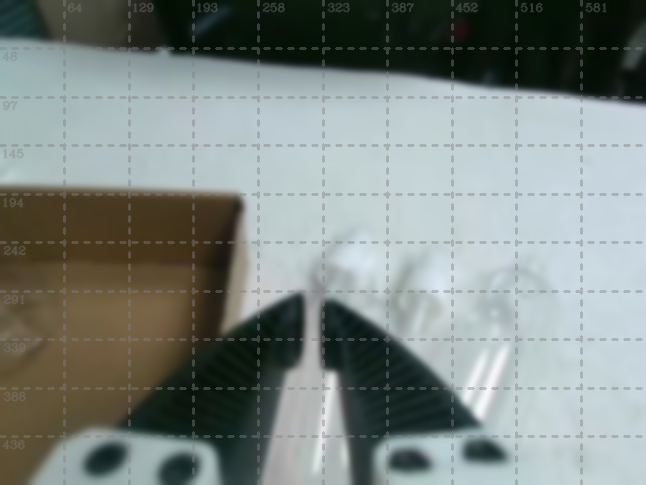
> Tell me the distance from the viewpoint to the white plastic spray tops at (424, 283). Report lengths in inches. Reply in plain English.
The depth is 10.6 inches.
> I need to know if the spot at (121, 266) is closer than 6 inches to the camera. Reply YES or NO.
NO.
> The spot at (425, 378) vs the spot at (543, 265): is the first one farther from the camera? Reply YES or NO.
NO.
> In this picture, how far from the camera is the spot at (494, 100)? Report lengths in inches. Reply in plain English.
The spot at (494, 100) sits about 18.1 inches away.
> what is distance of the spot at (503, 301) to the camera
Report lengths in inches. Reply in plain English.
Estimated at 11.1 inches.
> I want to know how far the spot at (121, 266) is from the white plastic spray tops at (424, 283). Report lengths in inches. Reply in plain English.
Straight line: 7.3 inches.
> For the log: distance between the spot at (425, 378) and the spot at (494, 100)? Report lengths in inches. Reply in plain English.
I'd say 16.7 inches.
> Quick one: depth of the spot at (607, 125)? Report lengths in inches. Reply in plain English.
The spot at (607, 125) sits about 17.1 inches away.
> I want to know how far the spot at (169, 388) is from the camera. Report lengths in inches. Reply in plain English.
I'd estimate 3.7 inches.
